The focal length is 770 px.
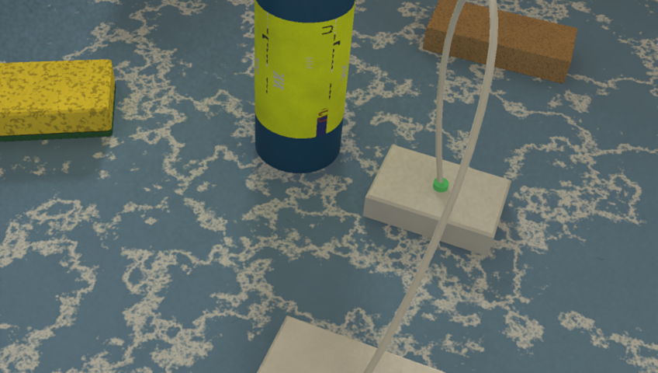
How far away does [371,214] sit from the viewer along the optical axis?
24.34 inches

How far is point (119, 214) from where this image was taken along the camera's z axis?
0.61 meters

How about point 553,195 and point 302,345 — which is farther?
point 553,195

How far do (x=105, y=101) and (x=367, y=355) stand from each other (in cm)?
33.0

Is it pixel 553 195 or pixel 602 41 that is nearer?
pixel 553 195

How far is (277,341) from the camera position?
0.49 meters

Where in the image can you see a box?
(515, 40)

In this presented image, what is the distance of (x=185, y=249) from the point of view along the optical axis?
0.59m

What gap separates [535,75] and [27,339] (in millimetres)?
532

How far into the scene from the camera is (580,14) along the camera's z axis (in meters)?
0.87

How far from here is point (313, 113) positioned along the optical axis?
2.007 ft

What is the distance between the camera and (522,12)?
34.08 inches

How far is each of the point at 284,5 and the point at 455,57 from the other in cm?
29.7

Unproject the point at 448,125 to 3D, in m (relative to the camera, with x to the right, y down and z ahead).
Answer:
(0.112, -0.057, 0.715)

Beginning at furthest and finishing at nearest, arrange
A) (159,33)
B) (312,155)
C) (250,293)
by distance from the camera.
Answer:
1. (159,33)
2. (312,155)
3. (250,293)

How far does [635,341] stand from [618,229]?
4.38 inches

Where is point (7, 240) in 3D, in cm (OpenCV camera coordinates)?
(-24.5, 4.1, 58.4)

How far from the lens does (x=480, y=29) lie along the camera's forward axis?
78.3cm
